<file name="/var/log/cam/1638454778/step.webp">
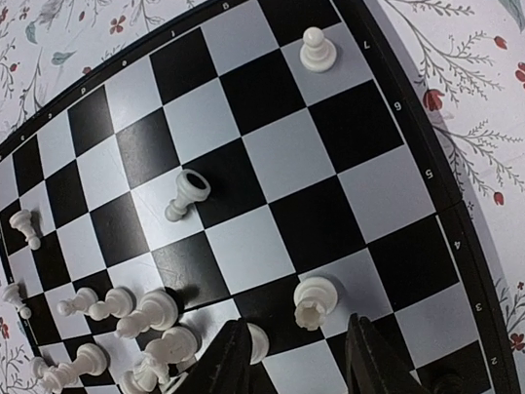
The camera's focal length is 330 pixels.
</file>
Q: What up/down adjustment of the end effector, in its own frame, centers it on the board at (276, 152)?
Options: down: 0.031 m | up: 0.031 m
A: up: 0.031 m
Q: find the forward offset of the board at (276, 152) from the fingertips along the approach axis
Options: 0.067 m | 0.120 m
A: 0.067 m
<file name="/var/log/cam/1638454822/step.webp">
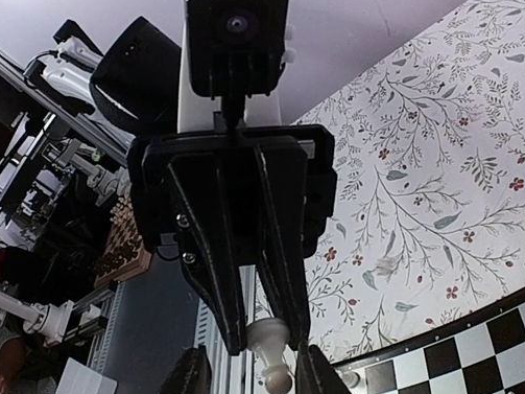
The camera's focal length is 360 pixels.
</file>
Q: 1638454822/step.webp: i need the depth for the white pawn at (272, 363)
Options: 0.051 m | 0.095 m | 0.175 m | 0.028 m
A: 0.095 m
